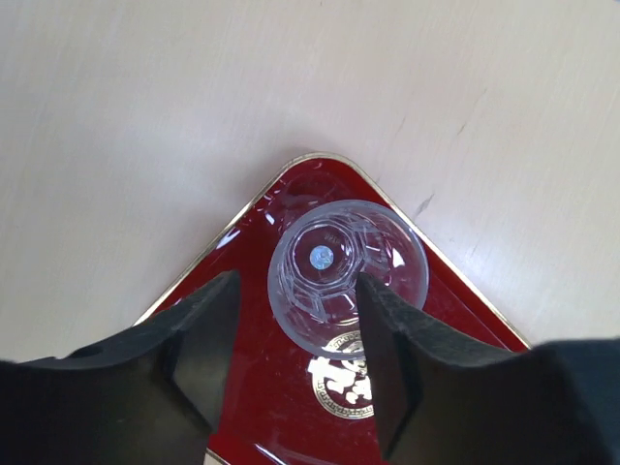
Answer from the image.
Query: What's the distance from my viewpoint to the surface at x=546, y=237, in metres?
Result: 0.235 metres
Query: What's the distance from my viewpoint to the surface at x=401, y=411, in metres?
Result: 0.083 metres
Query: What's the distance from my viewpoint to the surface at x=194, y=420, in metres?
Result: 0.097 metres
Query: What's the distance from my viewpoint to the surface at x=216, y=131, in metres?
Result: 0.201 metres
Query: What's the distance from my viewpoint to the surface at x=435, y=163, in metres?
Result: 0.219 metres
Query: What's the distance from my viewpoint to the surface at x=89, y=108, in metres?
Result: 0.192 metres
